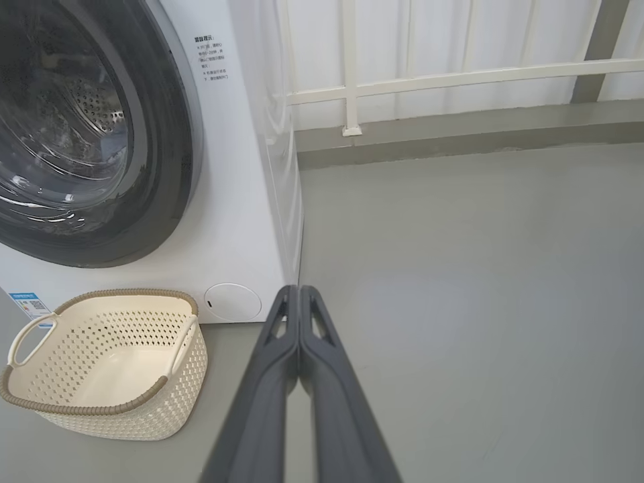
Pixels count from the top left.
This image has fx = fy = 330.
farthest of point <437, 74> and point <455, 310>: point <437, 74>
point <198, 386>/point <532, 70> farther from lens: point <532, 70>
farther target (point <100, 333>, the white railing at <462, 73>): the white railing at <462, 73>
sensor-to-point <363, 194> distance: 102.7cm
